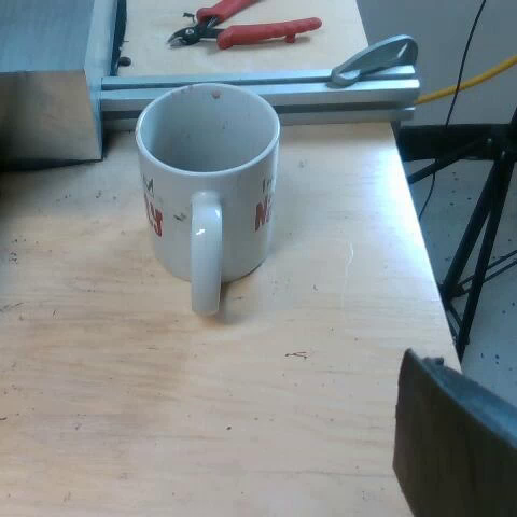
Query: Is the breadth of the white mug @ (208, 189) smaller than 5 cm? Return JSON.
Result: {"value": false}
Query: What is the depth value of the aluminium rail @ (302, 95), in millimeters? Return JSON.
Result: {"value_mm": 498}
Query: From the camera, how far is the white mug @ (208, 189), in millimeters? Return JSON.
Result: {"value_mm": 359}
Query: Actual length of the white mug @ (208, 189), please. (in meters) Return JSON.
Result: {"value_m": 0.142}
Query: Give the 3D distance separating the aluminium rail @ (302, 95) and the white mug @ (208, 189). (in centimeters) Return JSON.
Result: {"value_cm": 18.2}
